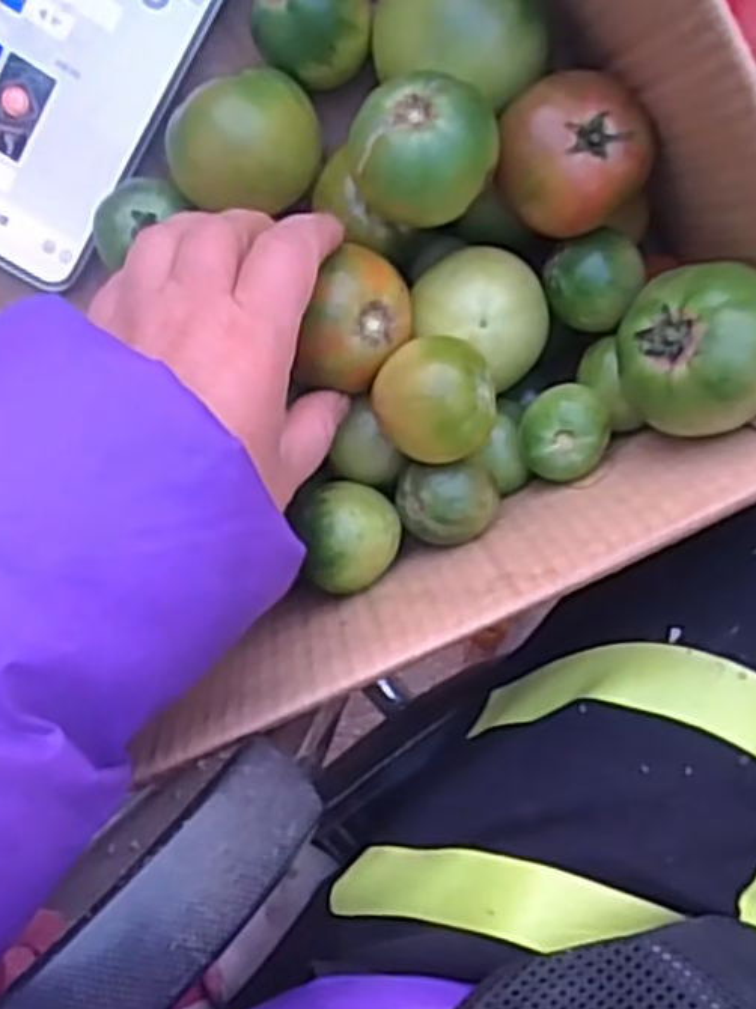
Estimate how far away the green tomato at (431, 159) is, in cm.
34.9
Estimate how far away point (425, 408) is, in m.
0.339
